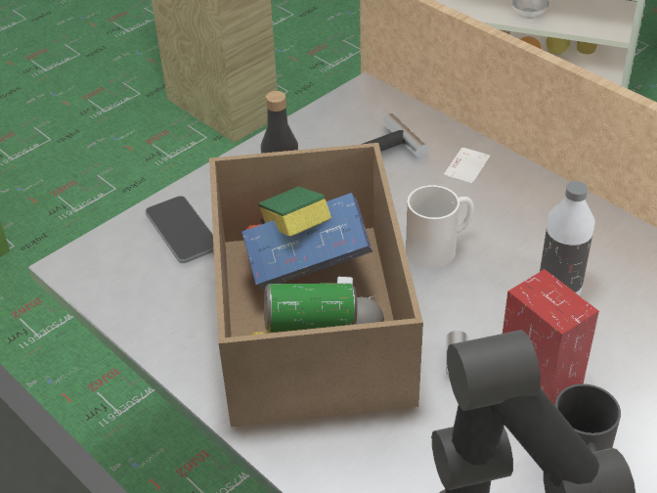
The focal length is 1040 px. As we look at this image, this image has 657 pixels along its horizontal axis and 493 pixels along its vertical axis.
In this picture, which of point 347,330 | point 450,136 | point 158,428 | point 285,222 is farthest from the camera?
point 158,428

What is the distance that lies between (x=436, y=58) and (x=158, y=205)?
56.6 centimetres

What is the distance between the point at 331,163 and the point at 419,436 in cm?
45.0

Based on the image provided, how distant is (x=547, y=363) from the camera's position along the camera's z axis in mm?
1375

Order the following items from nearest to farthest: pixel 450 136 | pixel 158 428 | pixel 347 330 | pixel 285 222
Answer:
pixel 347 330 → pixel 285 222 → pixel 450 136 → pixel 158 428

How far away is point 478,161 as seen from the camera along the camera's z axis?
182.4cm

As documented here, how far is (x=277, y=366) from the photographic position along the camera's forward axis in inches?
52.81

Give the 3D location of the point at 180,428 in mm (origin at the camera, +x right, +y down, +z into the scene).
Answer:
(-324, 399, 2272)

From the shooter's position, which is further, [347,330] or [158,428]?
[158,428]

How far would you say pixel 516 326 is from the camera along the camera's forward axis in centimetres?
139.8

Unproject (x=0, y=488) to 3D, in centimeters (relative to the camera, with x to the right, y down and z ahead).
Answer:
(-35.6, 26.3, 112.6)

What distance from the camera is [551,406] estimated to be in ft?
3.450

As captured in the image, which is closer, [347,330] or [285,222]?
[347,330]

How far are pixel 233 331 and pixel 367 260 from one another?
0.820 feet

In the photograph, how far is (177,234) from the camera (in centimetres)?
169.4

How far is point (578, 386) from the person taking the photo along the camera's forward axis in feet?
4.341

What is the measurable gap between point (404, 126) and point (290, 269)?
0.468m

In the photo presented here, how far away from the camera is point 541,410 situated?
103.9cm

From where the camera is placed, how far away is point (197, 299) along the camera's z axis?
5.232 feet

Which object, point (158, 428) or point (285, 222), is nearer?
point (285, 222)

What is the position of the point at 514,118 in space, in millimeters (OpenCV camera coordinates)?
(323, -222, 1802)

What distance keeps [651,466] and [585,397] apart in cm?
12.9

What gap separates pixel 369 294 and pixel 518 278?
235mm
